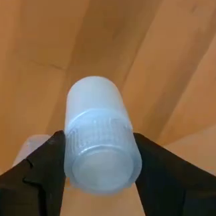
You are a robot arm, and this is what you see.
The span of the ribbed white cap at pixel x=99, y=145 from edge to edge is 3.2 cm.
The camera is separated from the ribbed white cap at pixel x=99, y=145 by 8.8 cm.
